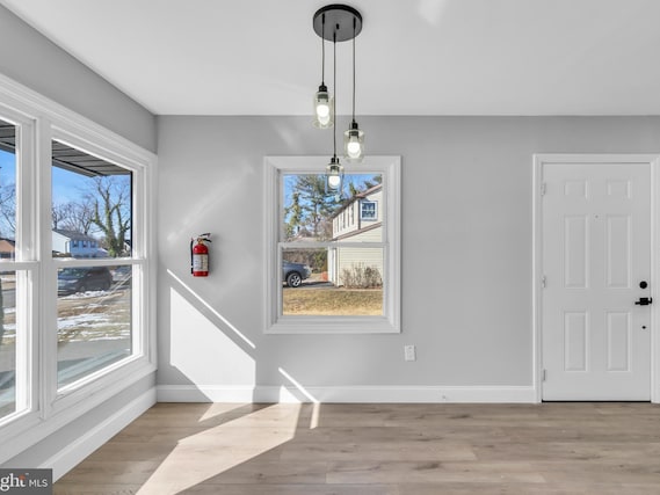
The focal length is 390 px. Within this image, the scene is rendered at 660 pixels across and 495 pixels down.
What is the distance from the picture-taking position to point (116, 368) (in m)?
2.93

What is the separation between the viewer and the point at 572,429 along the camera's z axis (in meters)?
2.79

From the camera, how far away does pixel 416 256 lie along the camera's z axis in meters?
3.35

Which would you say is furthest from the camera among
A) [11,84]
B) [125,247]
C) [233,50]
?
[125,247]

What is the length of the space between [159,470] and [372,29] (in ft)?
9.07

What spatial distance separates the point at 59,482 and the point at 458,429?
98.5 inches

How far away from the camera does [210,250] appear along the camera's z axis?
3.42 m

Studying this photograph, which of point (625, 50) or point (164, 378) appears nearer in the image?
point (625, 50)

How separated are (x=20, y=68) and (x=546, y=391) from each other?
4.21 metres

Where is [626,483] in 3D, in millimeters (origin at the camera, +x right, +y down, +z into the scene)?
(1651, 1314, 2131)

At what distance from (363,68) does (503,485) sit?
8.48 feet

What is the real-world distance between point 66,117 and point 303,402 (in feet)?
8.71

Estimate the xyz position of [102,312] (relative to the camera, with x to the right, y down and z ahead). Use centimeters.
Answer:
(-163, 47, 288)

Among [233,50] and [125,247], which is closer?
[233,50]

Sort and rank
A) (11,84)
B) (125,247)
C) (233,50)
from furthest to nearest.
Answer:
(125,247) → (233,50) → (11,84)

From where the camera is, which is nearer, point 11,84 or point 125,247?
point 11,84

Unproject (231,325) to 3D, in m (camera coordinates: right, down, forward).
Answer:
(-0.84, 0.67, 3.42)

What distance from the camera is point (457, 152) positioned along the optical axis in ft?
11.0

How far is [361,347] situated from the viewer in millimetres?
3370

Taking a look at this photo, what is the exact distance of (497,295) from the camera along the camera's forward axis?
130 inches

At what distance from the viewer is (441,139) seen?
335 cm

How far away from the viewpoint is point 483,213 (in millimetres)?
3327

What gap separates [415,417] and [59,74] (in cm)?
329
